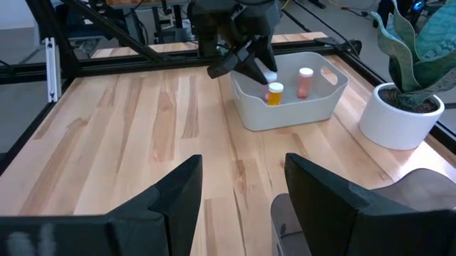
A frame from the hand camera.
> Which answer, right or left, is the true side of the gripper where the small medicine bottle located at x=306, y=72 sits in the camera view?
right
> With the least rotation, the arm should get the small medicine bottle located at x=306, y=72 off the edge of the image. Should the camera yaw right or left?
left
